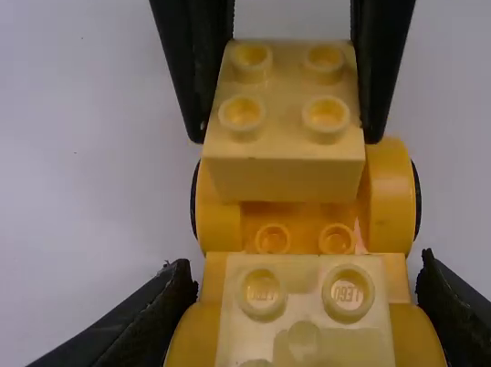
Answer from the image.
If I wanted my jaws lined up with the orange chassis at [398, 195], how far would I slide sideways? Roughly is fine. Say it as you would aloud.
One inch to the right.
